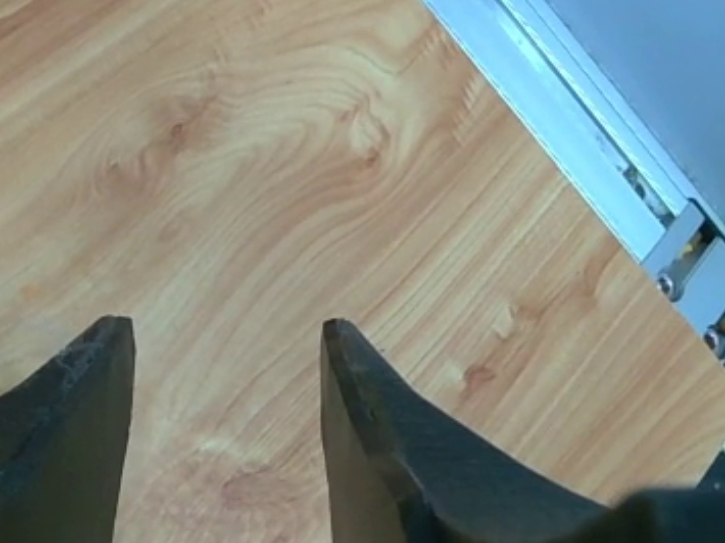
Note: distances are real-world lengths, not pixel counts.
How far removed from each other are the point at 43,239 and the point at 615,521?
217 mm

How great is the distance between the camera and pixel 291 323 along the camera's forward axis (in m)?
0.260

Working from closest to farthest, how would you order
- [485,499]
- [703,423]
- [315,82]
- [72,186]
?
[485,499]
[72,186]
[315,82]
[703,423]

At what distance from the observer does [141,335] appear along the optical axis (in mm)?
239

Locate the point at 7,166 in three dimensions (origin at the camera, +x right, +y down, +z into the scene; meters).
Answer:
(-0.098, -0.029, 0.230)

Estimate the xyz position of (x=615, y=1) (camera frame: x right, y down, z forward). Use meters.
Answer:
(0.101, -0.110, 0.363)

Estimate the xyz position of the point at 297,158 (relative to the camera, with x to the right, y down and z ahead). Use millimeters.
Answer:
(-21, -35, 271)

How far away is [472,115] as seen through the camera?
30.4cm

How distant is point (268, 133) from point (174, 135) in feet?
0.099

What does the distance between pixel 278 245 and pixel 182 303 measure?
3.5 centimetres

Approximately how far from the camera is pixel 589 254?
0.315 metres

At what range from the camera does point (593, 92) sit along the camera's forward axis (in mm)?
357

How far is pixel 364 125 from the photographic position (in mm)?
284

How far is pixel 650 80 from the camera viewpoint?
36.9 centimetres

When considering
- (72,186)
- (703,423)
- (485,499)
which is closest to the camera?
(485,499)

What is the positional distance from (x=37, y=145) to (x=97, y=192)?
2.1 cm

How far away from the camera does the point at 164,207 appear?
0.249 metres

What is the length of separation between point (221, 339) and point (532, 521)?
18.4 cm

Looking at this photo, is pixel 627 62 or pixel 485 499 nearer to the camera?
pixel 485 499

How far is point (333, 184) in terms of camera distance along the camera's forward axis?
0.903 feet

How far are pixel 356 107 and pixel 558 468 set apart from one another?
13.3 centimetres

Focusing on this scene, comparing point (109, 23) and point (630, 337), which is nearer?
point (109, 23)

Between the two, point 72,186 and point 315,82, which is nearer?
point 72,186
